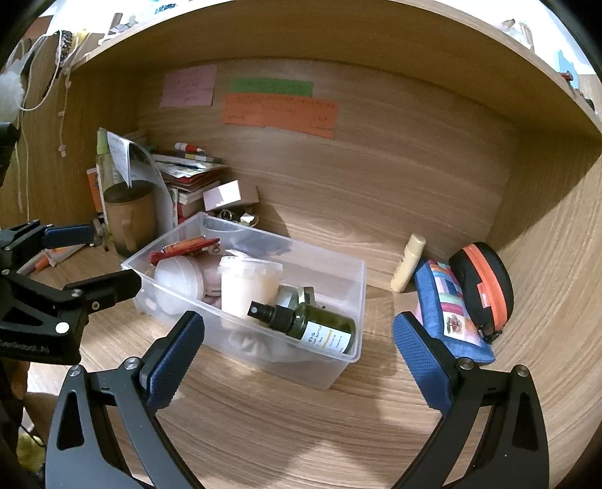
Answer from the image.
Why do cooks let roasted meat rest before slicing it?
To help it keep its juices
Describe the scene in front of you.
You are looking at a wood-grain desk with a shelf above it and colored paper notes stuck to the back panel. A clear plastic bin holding a bottle and other small items sits in the middle, with books and a mug to the left and a couple of pouches to the right. Black gripper fingers with blue pads are visible in the foreground.
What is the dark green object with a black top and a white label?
It is a bottle with a black spray or pump top.
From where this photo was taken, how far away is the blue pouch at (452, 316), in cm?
23.8
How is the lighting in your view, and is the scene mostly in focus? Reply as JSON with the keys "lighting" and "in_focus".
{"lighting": "bright", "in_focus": true}
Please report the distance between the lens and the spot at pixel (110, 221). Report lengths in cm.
28.5
